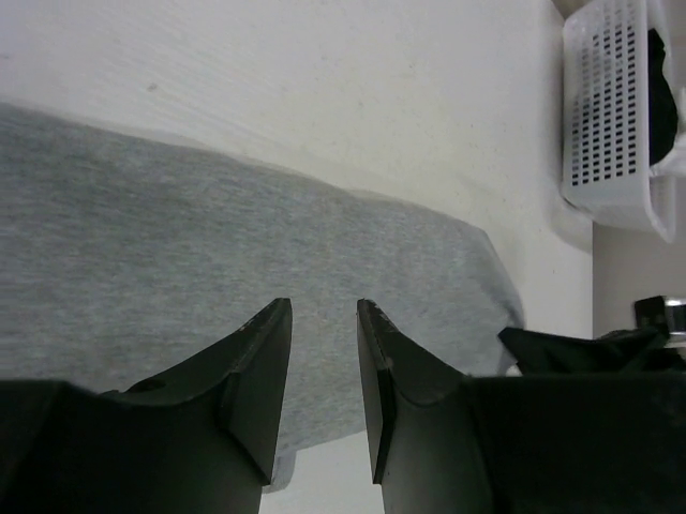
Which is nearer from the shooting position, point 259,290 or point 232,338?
point 232,338

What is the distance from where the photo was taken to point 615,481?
0.028m

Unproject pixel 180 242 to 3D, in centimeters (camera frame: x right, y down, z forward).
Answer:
(-7.6, -1.0, 20.5)

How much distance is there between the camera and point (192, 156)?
0.210 m

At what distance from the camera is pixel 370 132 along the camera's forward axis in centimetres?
30.4

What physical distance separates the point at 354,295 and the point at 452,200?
15.4 cm

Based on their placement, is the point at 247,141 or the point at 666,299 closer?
the point at 247,141

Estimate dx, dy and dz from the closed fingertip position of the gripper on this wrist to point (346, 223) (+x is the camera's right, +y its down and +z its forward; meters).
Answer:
(0.013, -0.044, 0.136)

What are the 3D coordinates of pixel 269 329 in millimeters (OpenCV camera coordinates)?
(-18, 18, 113)

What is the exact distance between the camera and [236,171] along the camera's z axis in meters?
0.227

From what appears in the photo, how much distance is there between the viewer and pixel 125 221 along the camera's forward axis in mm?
188

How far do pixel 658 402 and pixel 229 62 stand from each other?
0.243m

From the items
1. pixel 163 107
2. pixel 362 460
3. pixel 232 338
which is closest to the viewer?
pixel 232 338

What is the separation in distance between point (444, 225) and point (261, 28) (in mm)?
217

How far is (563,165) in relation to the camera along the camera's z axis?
1.923 feet

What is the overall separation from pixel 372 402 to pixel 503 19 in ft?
1.700

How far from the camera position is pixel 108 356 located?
181 millimetres

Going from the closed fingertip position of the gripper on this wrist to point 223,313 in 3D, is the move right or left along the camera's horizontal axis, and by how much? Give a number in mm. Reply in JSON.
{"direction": "left", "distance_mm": 54}

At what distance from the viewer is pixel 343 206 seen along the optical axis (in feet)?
0.929

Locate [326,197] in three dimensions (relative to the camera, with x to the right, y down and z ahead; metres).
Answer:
(-0.006, -0.043, 0.273)

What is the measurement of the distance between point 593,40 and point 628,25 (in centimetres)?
4.4

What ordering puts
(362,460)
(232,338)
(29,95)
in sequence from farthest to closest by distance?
(362,460)
(29,95)
(232,338)

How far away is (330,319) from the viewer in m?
0.273

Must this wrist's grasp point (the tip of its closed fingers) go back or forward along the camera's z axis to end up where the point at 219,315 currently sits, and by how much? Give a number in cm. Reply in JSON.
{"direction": "forward", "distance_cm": 6.9}

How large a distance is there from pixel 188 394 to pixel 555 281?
0.587 metres

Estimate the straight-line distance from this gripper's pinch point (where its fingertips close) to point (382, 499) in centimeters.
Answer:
7.5

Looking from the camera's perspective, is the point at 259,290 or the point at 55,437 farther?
the point at 259,290
